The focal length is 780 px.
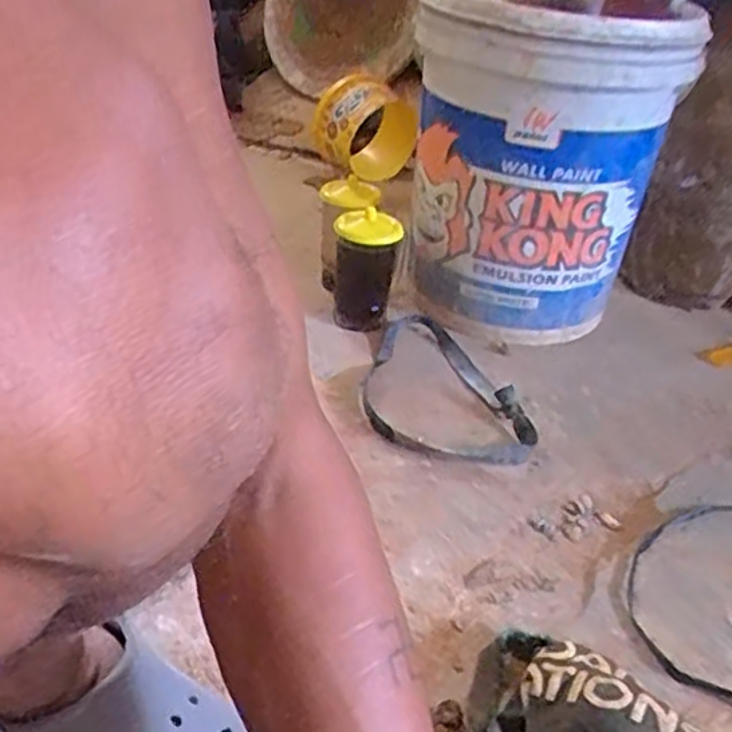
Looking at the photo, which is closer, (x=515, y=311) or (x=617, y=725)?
(x=617, y=725)

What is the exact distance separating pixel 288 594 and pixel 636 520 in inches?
20.04

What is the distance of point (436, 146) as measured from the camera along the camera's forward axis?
0.942 meters

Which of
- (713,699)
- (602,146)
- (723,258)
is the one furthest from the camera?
(723,258)

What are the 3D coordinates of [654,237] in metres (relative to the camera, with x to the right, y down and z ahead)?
(0.424, -0.187, 1.154)

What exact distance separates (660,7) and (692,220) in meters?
0.293

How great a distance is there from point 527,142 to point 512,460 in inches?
13.91

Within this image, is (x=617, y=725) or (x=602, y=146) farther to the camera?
(x=602, y=146)

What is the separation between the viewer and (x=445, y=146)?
0.929m

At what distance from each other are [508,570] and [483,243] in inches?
16.77

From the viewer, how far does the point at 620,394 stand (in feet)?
2.962

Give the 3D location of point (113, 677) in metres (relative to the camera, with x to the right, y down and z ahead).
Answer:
(-0.143, 0.176, 0.438)

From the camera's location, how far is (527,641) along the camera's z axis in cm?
56.7

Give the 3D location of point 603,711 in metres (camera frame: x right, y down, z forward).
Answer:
(0.146, 0.212, 0.474)

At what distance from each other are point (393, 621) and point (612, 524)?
457mm

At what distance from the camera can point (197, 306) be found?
0.140 meters

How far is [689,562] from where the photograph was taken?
0.681 metres

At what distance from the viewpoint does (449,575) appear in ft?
2.107

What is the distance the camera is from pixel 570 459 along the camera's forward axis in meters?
0.802

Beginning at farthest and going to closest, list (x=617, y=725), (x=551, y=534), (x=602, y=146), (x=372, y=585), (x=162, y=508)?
(x=602, y=146) > (x=551, y=534) > (x=617, y=725) > (x=372, y=585) > (x=162, y=508)

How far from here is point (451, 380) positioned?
0.920 metres

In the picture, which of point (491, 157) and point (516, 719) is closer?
point (516, 719)

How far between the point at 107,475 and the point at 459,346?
2.709 ft
